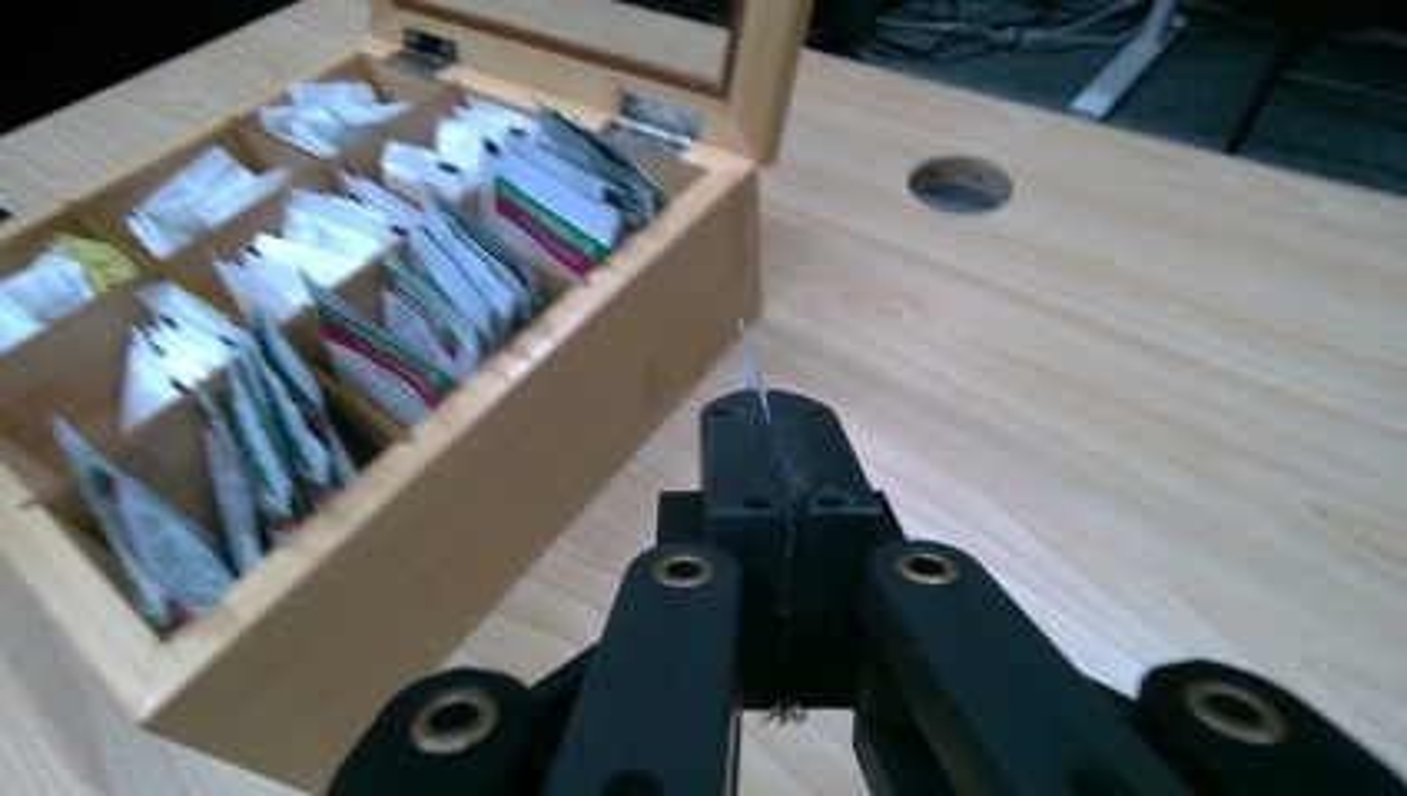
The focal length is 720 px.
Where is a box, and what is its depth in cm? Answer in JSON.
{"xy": [343, 621], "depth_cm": 18.2}
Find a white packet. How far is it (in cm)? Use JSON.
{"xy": [177, 572], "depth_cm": 17.0}
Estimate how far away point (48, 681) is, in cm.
23.3
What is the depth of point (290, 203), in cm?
27.2
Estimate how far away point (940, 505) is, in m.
0.25
